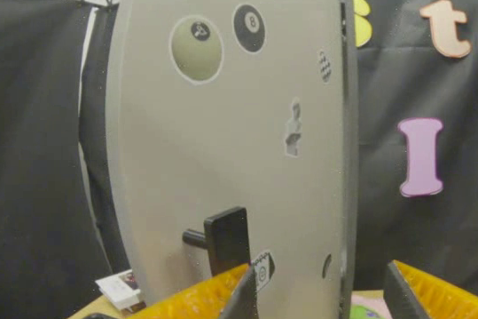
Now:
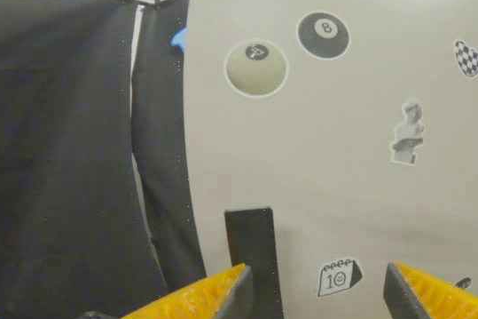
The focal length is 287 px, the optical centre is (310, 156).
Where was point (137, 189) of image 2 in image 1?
[82, 176]
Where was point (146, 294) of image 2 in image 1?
[94, 275]
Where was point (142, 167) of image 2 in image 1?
[87, 156]
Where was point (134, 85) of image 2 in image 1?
[83, 82]
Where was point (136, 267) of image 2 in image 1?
[80, 247]
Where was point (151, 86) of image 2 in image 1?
[97, 84]
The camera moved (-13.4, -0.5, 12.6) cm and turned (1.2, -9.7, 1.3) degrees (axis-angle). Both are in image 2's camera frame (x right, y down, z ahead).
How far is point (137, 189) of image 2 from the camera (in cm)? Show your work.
In image 1: (82, 176)
Lens distortion: too large to triangulate
Estimated depth ≈ 93.0 cm
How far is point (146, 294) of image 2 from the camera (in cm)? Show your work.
In image 1: (94, 275)
Lens distortion: too large to triangulate
Estimated depth ≈ 86.0 cm
